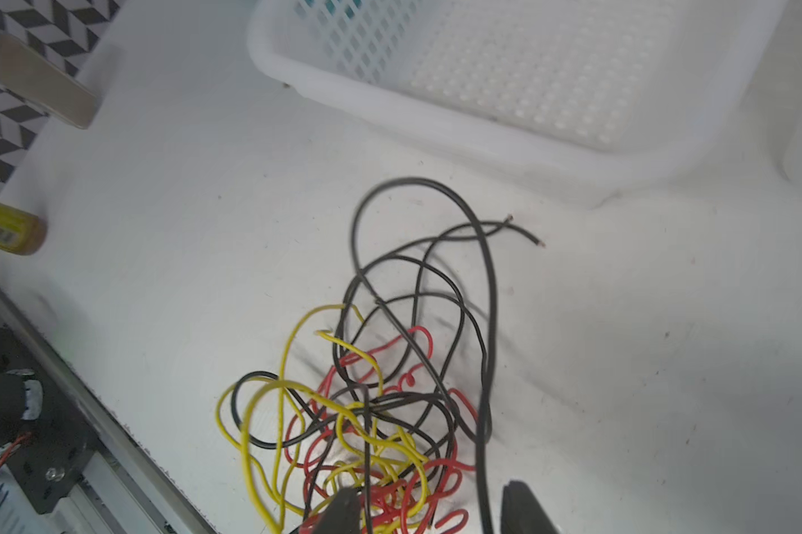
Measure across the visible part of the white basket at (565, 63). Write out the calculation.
Real size: about 24.8 cm
Opposite edges: (268, 74), (751, 74)
Size in the image = 751 - 268 = 483 px
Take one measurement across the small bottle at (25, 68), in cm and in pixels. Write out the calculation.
Real size: about 4.5 cm
Opposite edges: (12, 90), (36, 52)
Size in the image = sqrt((36 - 12)^2 + (90 - 52)^2) = 45 px
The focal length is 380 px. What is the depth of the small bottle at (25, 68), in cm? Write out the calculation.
Distance from the camera = focal length * real size / size in the image = 380 * 4.5 / 45 = 38.0 cm
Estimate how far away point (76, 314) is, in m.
0.382
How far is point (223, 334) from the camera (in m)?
0.328
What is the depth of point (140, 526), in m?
0.296
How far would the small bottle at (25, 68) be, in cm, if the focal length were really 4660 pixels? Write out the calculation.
Distance from the camera = focal length * real size / size in the image = 4660 * 4.5 / 45 = 466.0 cm
